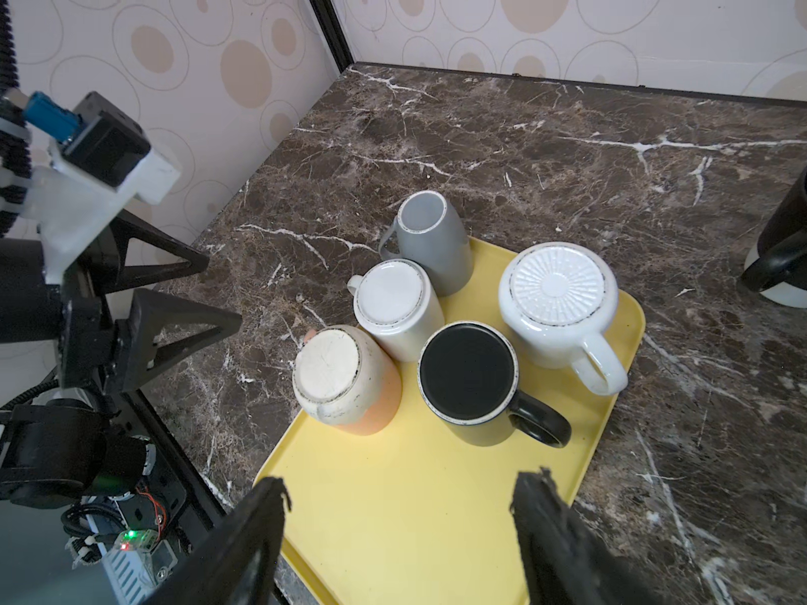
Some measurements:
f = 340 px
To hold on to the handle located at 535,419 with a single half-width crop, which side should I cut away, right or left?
left

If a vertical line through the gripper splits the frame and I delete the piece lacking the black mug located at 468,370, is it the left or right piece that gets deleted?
left

